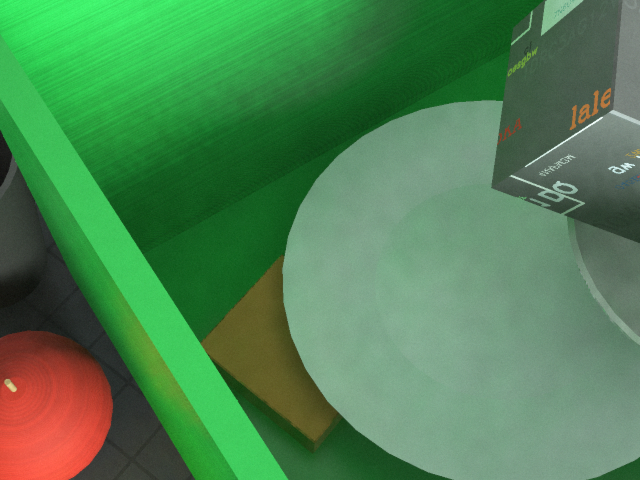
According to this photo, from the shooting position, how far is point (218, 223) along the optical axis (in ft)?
1.609

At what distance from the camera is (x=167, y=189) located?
1.448ft

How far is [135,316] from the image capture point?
0.784 feet

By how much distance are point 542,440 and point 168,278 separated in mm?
201

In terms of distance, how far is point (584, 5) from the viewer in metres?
0.316

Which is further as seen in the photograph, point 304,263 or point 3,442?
point 304,263

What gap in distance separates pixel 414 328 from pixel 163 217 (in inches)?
5.34

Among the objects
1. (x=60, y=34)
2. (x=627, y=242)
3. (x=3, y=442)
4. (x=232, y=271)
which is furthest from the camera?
(x=232, y=271)

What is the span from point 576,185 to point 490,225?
0.142 metres

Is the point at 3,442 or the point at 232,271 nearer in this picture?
the point at 3,442

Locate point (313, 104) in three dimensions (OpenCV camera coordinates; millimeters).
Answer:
(-3, -67, 459)

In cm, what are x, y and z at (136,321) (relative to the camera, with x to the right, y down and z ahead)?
(-4.9, 2.2, 24.5)

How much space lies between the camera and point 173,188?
0.444 metres

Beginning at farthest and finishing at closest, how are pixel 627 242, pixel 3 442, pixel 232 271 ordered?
pixel 232 271, pixel 627 242, pixel 3 442

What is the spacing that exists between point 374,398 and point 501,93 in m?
0.213

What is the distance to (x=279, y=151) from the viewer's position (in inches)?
18.83

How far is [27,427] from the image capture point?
0.381 meters

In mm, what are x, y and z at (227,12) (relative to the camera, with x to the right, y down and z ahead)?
(-36, -88, 358)

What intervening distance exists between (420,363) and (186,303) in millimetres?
124

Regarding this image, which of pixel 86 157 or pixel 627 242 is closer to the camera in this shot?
pixel 86 157

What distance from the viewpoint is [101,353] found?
1.508 ft

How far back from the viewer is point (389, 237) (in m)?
0.466

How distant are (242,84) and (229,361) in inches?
5.06
